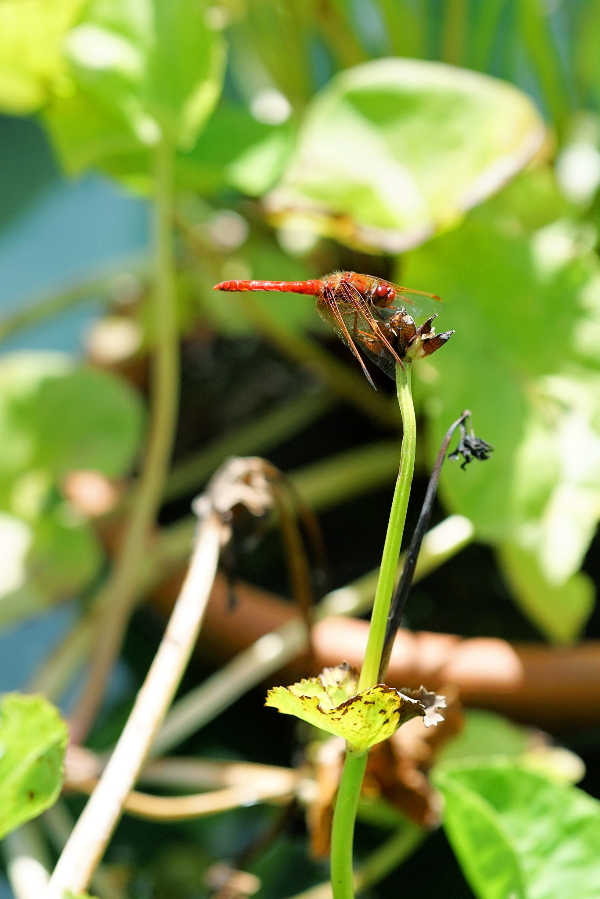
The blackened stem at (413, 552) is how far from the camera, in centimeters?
21.2 centimeters

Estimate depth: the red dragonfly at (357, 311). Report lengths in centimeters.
21.6 centimeters

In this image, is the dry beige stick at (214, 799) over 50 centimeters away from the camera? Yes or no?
no

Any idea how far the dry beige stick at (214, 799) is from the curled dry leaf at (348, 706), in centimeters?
13.7 centimeters

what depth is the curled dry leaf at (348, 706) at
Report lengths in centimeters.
20.7 centimeters

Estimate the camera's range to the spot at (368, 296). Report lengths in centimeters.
21.3 centimeters

